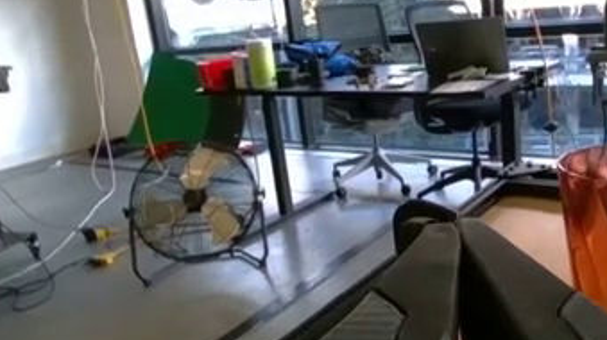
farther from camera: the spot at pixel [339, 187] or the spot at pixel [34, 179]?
the spot at pixel [34, 179]

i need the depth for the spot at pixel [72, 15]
around 5.47 meters

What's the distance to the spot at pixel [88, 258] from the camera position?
around 3.73 meters

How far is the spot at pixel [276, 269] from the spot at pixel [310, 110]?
around 1.91 meters

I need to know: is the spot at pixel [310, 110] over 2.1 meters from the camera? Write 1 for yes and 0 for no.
1

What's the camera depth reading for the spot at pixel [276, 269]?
around 3.15 meters

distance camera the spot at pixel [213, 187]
around 3.62 meters

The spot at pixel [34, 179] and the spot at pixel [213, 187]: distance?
around 2.68 meters

